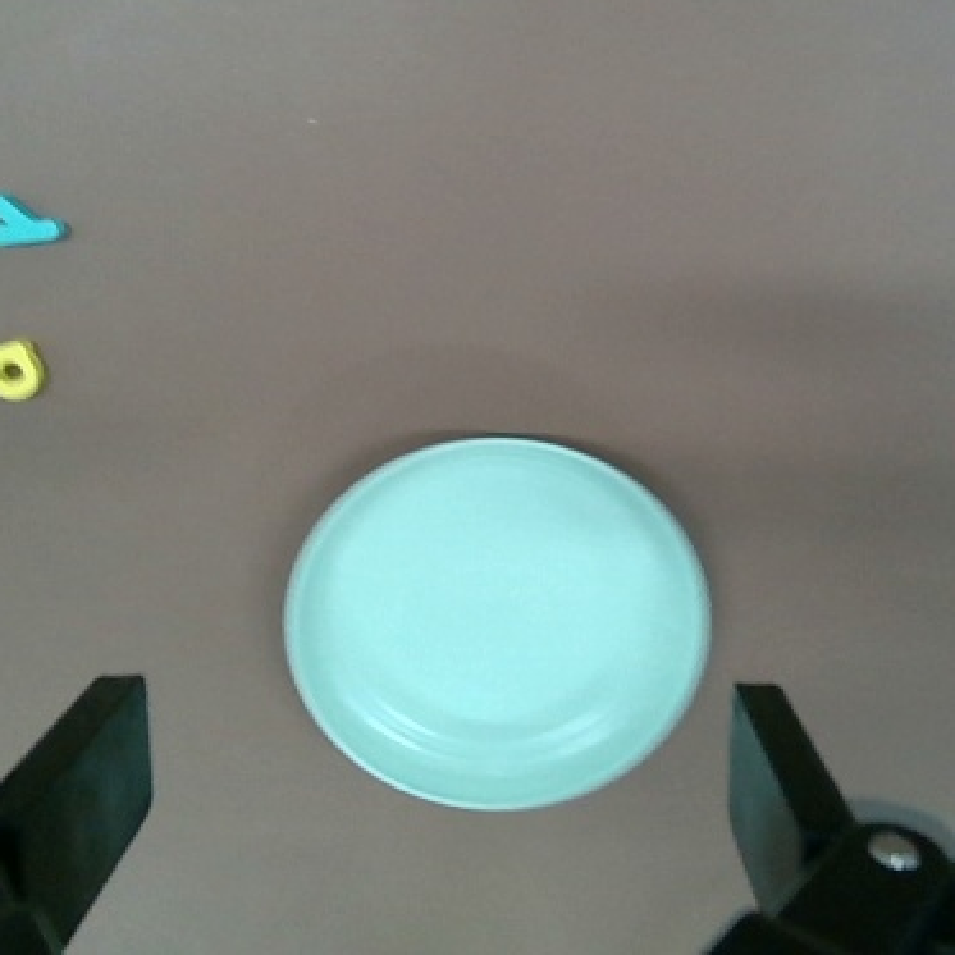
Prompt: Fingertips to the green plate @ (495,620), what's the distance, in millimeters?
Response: 333 millimeters

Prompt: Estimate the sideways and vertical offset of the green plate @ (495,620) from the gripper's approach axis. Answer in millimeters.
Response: 5 millimeters to the right, then 113 millimeters down

